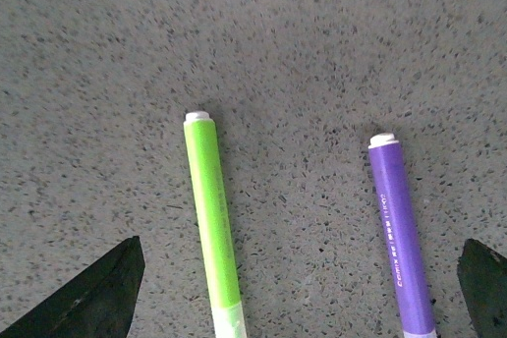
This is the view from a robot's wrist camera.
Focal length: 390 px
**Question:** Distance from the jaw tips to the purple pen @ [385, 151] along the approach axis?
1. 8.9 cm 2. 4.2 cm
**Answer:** 1

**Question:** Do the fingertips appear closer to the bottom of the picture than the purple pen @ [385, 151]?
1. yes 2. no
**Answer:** 1

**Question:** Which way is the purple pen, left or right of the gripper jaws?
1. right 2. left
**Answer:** 1

